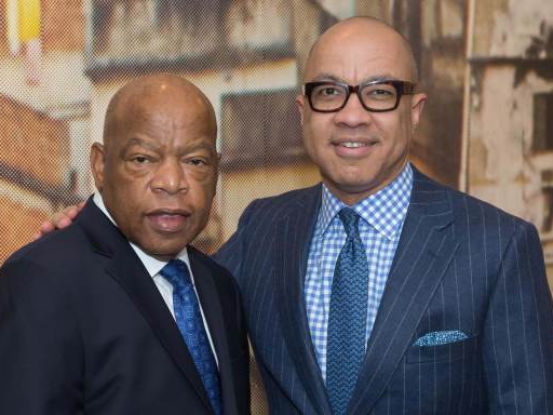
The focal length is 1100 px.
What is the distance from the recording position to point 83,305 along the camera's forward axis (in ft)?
5.08

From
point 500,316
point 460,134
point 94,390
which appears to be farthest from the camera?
point 460,134

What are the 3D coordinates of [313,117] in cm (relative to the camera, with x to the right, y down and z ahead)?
(7, -17, 205)

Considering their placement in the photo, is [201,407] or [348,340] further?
[348,340]

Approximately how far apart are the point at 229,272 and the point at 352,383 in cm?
30

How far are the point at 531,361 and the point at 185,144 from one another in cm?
77

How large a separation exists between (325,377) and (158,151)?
62 centimetres

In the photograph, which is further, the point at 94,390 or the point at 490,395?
the point at 490,395

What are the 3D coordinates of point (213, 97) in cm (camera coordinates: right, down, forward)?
(-18, -32, 318)

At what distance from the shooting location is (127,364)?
1.55m

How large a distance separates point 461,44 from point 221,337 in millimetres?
2178

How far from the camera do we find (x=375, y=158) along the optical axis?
6.63 feet

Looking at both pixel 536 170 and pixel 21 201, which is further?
pixel 536 170

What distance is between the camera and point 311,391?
1.99 m

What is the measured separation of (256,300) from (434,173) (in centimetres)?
161

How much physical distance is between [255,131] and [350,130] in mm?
1235

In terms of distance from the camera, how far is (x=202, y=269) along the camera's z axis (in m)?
1.83

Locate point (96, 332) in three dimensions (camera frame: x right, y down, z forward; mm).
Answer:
(-255, 177, 1545)

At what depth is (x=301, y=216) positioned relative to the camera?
2173 millimetres

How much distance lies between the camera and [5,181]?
291 centimetres

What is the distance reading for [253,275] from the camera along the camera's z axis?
219cm

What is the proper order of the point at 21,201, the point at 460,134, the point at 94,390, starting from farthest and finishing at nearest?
the point at 460,134 → the point at 21,201 → the point at 94,390

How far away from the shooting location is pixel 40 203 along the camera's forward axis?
9.75ft
